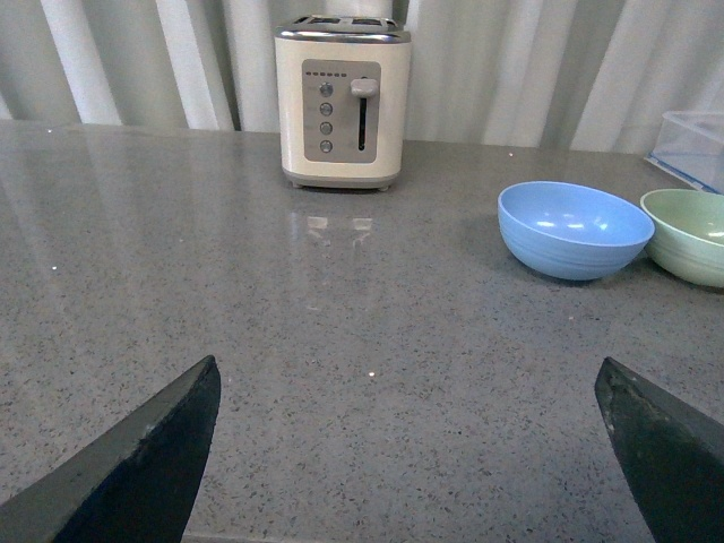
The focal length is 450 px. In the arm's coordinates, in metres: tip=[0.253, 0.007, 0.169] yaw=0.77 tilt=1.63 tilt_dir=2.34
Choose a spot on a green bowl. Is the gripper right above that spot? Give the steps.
Green bowl: pixel (684, 246)
Where the gripper would land: below the image
Offset right in the image ≈ 0.274 m
Offset up in the image ≈ 0.274 m
Image right, in the arm's axes = (cos(yaw), sin(yaw)) = (cos(0.77), sin(0.77)) = (0.718, 0.696)
Image up, in the arm's axes = (-sin(yaw), cos(yaw)) = (-0.696, 0.718)
Move = offset right × image right + offset up × image up = 0.274 × (0.718, 0.696) + 0.274 × (-0.696, 0.718) = (0.006, 0.387) m
Target = tip + move = (0.253, 0.007) + (0.006, 0.387) = (0.259, 0.394) m
Length of the move = √(0.006² + 0.387²) = 0.387 m
Lined up (within 0.02 m)? 0.387 ≥ 0.02, so no
